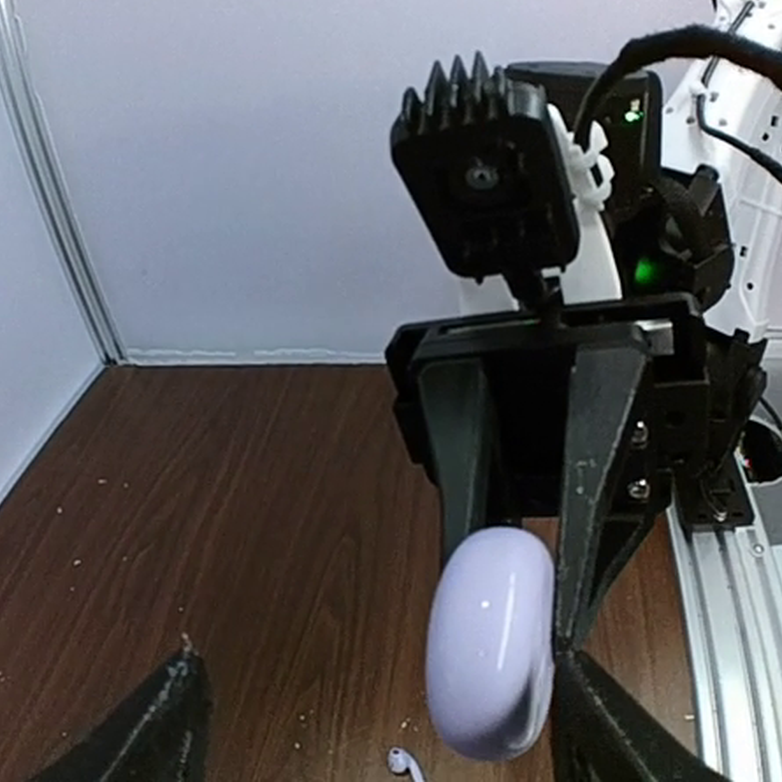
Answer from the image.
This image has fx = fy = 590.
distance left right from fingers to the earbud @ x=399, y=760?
0.5 inches to the right, more or less.

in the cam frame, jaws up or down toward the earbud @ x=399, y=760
Should be down.

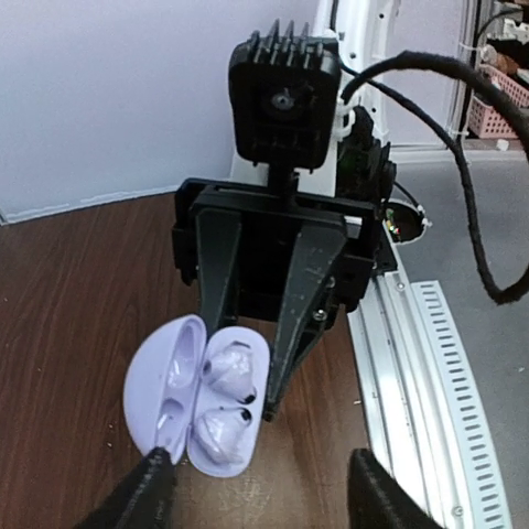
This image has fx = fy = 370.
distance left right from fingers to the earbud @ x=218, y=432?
0.5 inches to the left, more or less.

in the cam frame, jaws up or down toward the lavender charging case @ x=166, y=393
Should be up.

